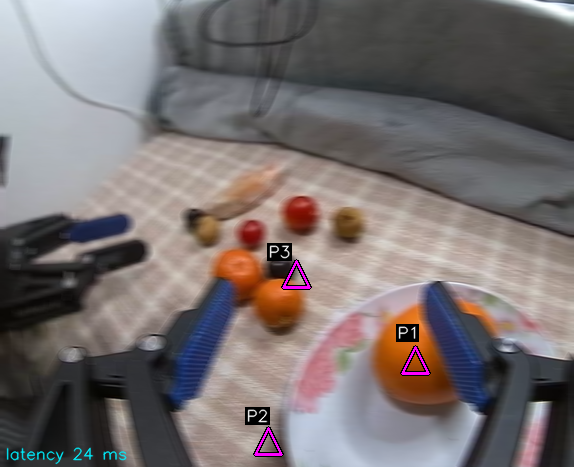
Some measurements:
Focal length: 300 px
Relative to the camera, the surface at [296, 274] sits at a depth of 10 in.
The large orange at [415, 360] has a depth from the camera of 5 in.
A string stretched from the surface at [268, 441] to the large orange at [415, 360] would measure 4 in.
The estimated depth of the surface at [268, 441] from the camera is 7 in.
